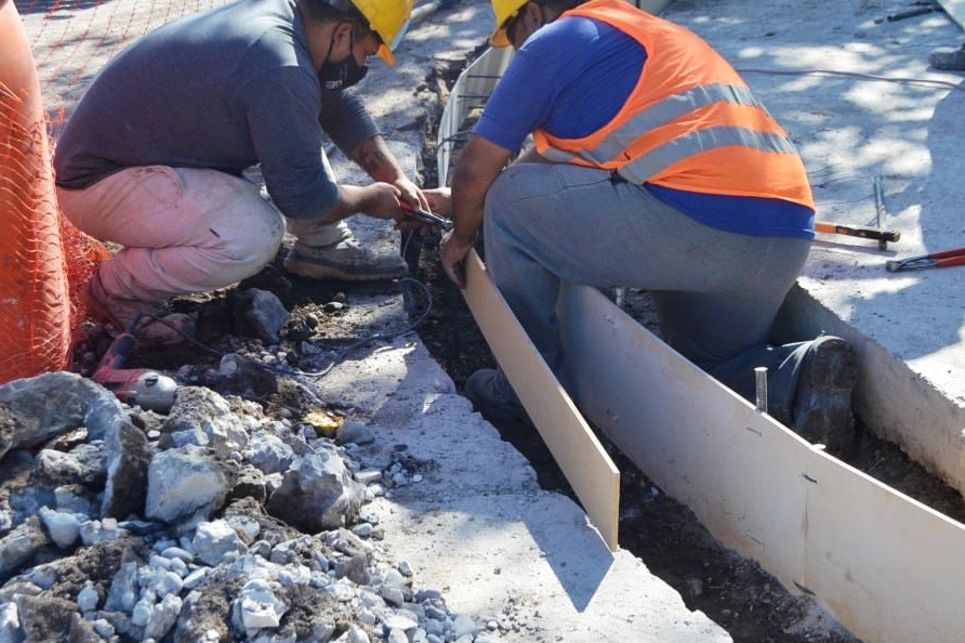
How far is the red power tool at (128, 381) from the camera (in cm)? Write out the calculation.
Edge pixels: (106, 350), (176, 397)
Real span across the view ≈ 25.6 cm
Span in pixels = sqrt((176 - 106)^2 + (397 - 350)^2) = 84 px
Focal length ≈ 1270 px
Distance = focal length * real span / span in pixels = 1270 * 25.6 / 84 = 387.0 cm
